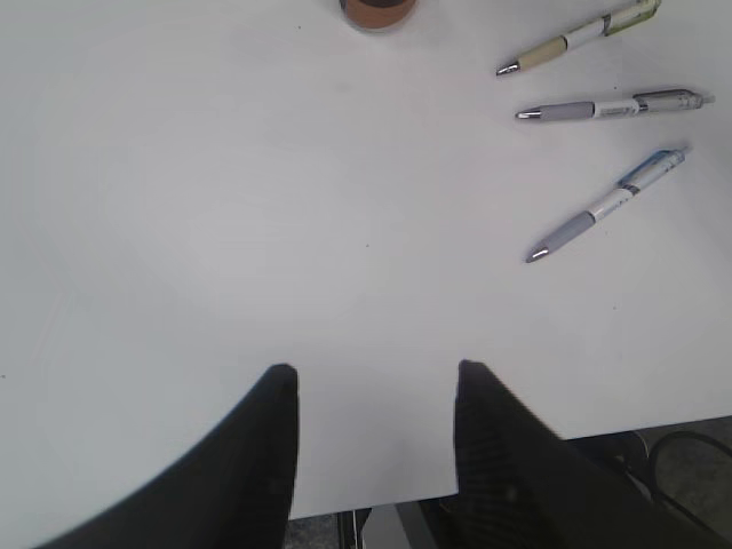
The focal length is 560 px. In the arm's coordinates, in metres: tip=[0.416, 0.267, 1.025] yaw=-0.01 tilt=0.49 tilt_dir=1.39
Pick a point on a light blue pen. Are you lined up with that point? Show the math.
Light blue pen: pixel (665, 160)
Spot straight below the gripper: (336, 346)
Offset right in the image ≈ 0.233 m
Offset up in the image ≈ 0.133 m
Image right, in the arm's axes = (cos(yaw), sin(yaw)) = (cos(-0.01), sin(-0.01)) = (1.000, -0.010)
Image up, in the arm's axes = (-sin(yaw), cos(yaw)) = (0.010, 1.000)
Move = offset right × image right + offset up × image up = 0.233 × (1.000, -0.010) + 0.133 × (0.010, 1.000) = (0.234, 0.131) m
New position = tip + move = (0.416, 0.267) + (0.234, 0.131) = (0.650, 0.398) m
Distance to move = √(0.234² + 0.131²) = 0.268 m
Lined up (within 0.02 m)? 0.268 ≥ 0.02, so no
